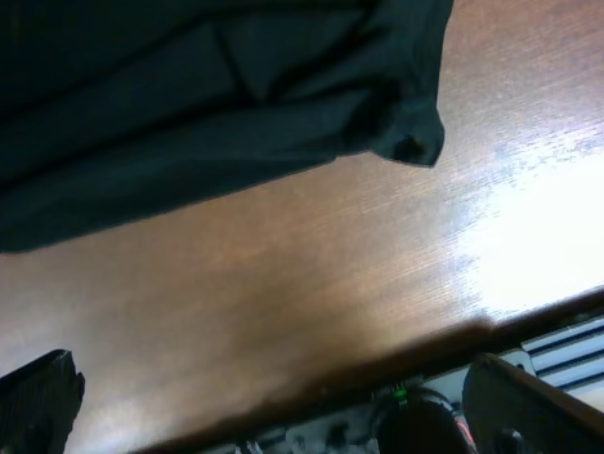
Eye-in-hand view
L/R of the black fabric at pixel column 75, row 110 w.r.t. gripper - left
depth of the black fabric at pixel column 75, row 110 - 12 inches
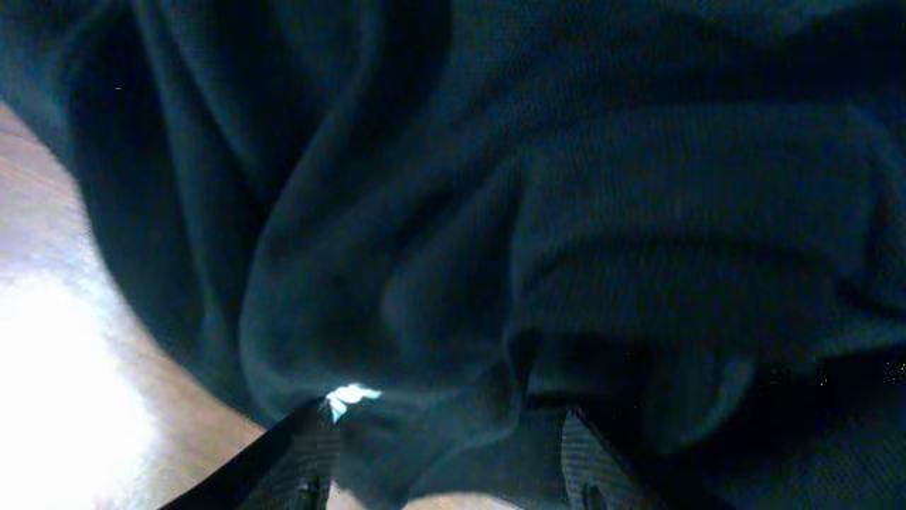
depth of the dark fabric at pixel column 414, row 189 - 4 inches
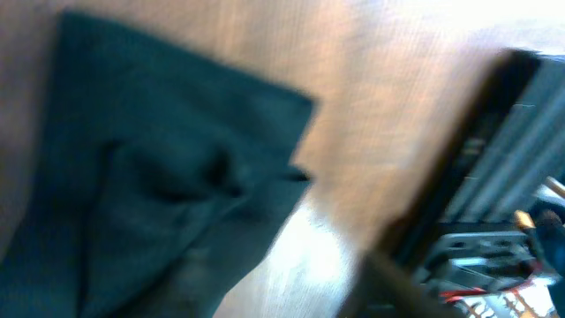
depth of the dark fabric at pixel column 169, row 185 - 6 inches
